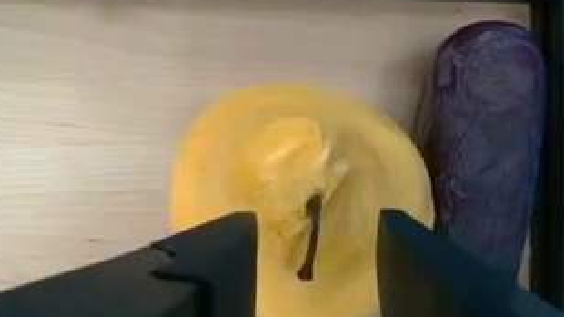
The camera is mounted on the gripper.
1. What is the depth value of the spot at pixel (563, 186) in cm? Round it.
20 cm.
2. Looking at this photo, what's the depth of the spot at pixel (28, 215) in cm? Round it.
19 cm.
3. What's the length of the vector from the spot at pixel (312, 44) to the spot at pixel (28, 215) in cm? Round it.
11 cm.
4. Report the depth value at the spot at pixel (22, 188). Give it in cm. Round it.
19 cm.
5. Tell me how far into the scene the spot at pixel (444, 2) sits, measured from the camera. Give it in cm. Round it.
21 cm.
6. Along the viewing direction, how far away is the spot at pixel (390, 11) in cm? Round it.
20 cm.
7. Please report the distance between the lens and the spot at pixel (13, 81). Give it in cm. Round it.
19 cm.
